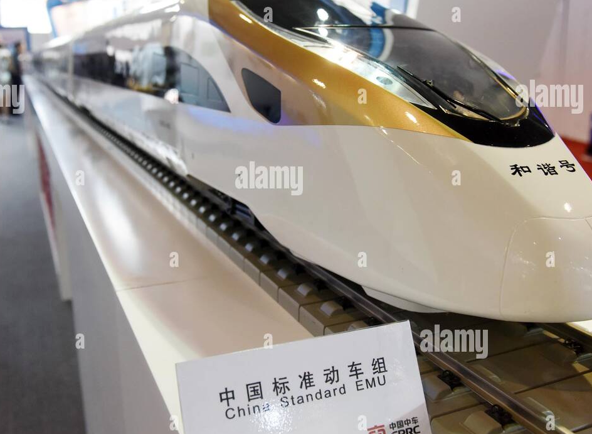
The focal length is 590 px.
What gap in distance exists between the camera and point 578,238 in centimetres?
159

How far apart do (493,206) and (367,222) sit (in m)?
0.37

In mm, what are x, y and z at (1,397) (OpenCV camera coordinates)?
(-1960, 1199, 3855)

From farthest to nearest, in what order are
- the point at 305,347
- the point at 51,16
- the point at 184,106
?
the point at 51,16 → the point at 184,106 → the point at 305,347

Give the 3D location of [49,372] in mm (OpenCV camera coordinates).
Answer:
(-1815, 1144, 4271)

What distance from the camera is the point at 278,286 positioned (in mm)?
2215

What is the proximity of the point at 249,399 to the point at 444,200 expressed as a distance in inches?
31.2

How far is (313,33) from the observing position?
2.33 m

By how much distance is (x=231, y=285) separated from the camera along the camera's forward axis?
2343 mm

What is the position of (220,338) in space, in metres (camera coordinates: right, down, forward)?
(-0.24, 0.39, 1.89)

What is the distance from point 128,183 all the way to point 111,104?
6.05 ft

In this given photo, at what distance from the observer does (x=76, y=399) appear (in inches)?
159

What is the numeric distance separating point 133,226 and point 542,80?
9825 millimetres

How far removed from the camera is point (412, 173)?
1.72 metres

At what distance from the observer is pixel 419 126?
177 cm

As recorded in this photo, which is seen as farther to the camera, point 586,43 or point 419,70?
point 586,43

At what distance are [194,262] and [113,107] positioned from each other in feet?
11.0

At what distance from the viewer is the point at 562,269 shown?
1.56 m

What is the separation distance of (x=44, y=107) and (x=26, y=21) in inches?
772

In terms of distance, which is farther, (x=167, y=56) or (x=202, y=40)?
(x=167, y=56)

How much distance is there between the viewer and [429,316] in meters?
2.09

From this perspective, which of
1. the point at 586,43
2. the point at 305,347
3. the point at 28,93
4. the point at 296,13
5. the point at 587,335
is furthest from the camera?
the point at 28,93
